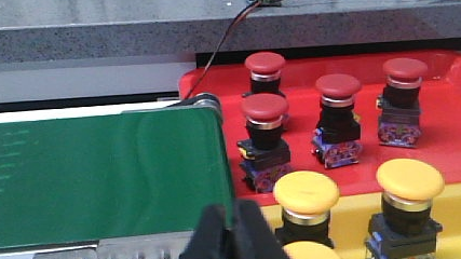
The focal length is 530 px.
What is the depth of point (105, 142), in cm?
38.0
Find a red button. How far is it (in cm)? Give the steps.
Position in the image: (338, 86)
Opposite edges: (315, 86), (361, 86)
Span in the image = 361 - 315 = 46 px
Physical span ≈ 3.7 cm
Distance = focal length × physical span / span in the image = 530 × 3.7 / 46 = 42.6 cm
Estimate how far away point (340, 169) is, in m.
0.46
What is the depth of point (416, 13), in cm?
57.5
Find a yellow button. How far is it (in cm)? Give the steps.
Position in the image: (307, 192)
Opposite edges: (273, 192), (338, 192)
Span in the image = 338 - 273 = 65 px
Physical span ≈ 3.7 cm
Distance = focal length × physical span / span in the image = 530 × 3.7 / 65 = 30.2 cm
